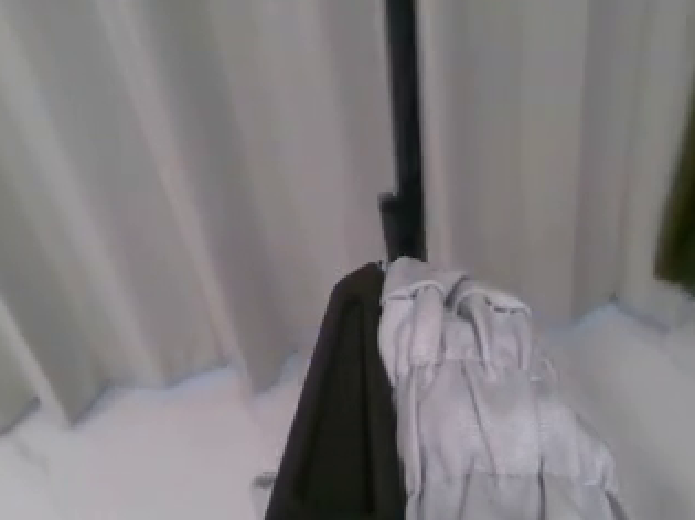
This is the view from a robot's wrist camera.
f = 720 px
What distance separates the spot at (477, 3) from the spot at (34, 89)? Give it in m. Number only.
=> 0.65
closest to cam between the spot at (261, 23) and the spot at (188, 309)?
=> spot at (261, 23)
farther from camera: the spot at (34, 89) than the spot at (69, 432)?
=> No
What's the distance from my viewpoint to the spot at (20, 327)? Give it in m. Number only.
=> 1.22
